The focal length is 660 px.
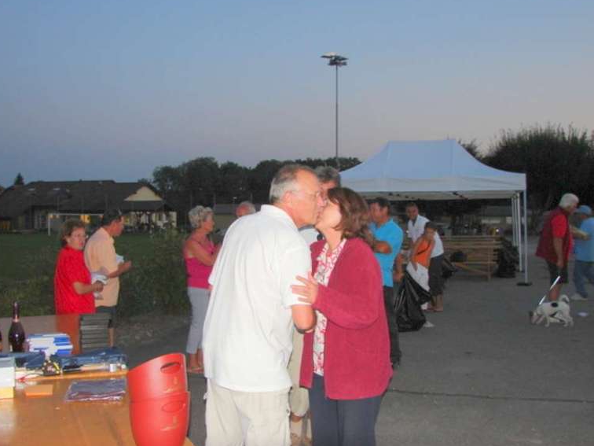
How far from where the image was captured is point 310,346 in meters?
3.26

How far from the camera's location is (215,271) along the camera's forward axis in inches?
115

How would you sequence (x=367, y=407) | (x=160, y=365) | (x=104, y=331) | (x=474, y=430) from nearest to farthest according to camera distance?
(x=160, y=365) < (x=367, y=407) < (x=104, y=331) < (x=474, y=430)

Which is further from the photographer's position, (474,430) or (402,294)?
(402,294)

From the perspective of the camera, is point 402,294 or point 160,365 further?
point 402,294

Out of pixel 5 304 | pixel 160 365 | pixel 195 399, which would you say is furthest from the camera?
pixel 5 304

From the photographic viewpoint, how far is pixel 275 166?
251 feet

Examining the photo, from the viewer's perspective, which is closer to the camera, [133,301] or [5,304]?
[5,304]

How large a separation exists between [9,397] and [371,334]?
1.62 meters

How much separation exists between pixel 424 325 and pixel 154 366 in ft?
25.4

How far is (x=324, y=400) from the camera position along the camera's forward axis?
323cm

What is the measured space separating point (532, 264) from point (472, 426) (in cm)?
1626

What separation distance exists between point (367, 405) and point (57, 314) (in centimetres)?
336

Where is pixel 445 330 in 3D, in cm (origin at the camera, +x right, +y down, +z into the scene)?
(206, 150, 912)

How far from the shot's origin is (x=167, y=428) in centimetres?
205

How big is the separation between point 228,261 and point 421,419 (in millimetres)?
3100

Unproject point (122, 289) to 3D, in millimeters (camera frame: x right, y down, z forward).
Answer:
(-2743, 1036, 10266)

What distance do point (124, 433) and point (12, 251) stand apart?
33.5 metres

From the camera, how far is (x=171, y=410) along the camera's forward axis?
2.08 m

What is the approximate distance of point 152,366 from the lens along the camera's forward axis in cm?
207

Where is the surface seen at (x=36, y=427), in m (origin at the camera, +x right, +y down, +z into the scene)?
(-0.96, 0.75, 2.40)

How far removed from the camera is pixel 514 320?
9.79 metres

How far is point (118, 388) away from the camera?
9.35 feet
